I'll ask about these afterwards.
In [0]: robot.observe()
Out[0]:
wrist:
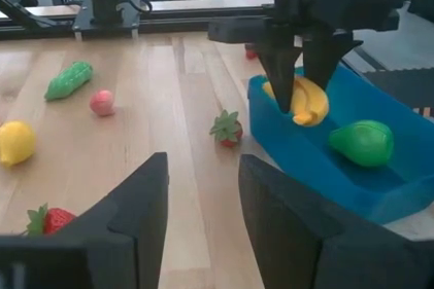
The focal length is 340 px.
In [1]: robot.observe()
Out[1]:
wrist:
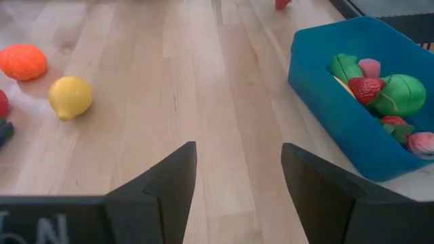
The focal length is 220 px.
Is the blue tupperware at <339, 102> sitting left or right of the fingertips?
Going by the photo, right.
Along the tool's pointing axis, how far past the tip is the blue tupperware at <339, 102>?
That'd be 4.7 in.
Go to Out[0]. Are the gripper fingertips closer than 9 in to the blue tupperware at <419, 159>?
no
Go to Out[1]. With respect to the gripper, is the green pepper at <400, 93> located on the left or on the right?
From what I can see, right.
